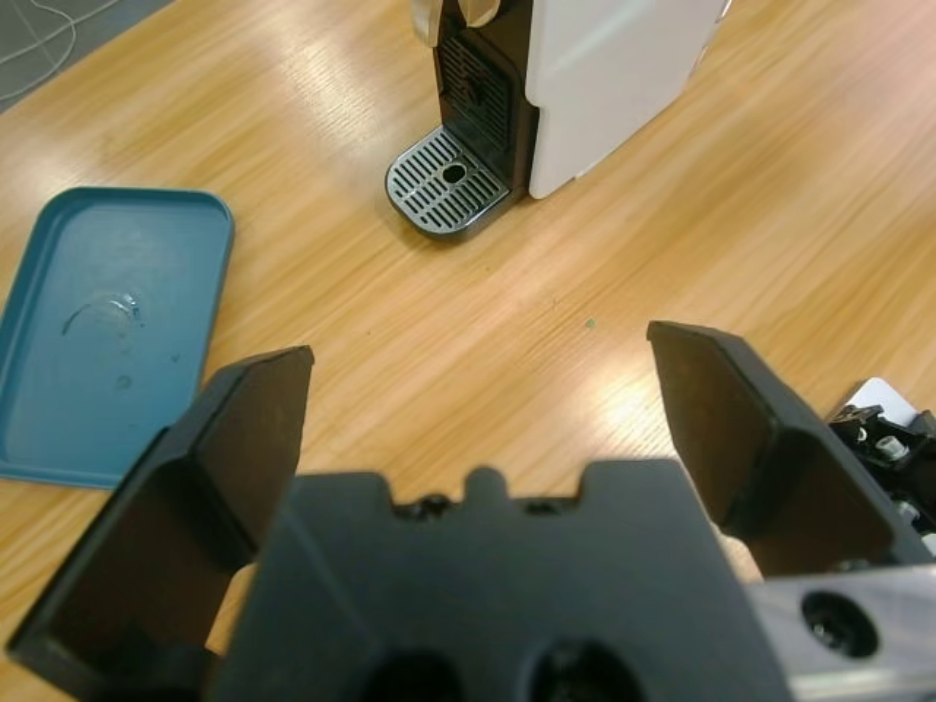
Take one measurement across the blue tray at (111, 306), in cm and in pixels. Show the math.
Physical size ≈ 24.2 cm
Edge pixels: (70, 484), (137, 189)
Apparent size = √((137 − 70)² + (484 − 189)²) = 303 px
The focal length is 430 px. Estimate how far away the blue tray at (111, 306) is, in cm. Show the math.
Distance = focal length × physical size ÷ apparent size = 430 × 24.2 ÷ 303 = 34.3 cm
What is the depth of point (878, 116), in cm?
38.4
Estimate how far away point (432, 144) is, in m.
0.35
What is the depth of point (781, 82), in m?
0.39
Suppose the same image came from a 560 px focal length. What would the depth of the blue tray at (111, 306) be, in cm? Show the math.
Distance = focal length × physical size ÷ apparent size = 560 × 24.2 ÷ 303 = 44.7 cm
